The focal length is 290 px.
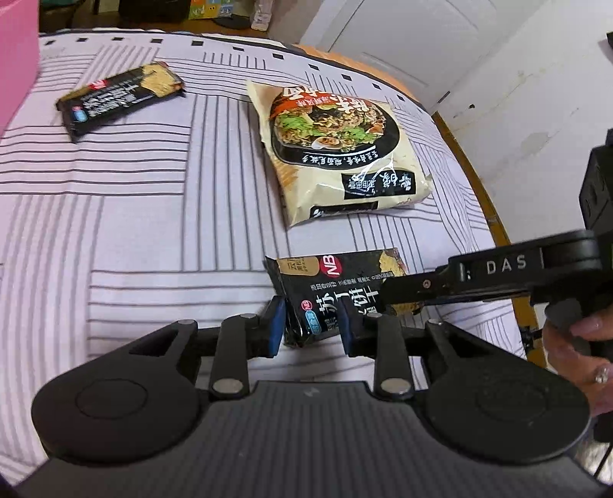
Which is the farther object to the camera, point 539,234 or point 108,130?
point 539,234

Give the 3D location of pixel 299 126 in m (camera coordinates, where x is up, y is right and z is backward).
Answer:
(0.087, -0.008, -0.215)

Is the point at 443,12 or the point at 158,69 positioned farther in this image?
the point at 443,12

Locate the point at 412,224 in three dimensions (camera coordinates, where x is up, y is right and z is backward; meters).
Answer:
(0.012, 0.102, -0.270)

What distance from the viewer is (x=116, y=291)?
133mm

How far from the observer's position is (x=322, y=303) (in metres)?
0.158

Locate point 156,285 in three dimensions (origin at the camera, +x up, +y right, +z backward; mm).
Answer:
(-28, -87, -145)

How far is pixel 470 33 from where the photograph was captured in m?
1.004

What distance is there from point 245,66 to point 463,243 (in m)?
0.325

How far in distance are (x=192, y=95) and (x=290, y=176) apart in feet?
0.433

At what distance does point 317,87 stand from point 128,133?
0.231 metres

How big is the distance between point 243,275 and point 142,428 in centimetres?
13.2

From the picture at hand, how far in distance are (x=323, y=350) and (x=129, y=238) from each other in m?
0.139

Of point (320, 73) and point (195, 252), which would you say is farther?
point (320, 73)

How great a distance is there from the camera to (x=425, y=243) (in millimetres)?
265

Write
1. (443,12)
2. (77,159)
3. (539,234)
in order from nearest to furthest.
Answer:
(77,159) → (443,12) → (539,234)

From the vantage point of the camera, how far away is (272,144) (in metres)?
0.212

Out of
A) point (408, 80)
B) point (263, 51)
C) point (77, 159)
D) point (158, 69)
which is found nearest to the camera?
point (77, 159)

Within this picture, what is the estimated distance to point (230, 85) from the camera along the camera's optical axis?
0.256m

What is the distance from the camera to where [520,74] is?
100.9 cm

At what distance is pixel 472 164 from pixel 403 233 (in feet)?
4.787

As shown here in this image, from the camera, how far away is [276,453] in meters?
0.041

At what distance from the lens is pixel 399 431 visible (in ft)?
0.148
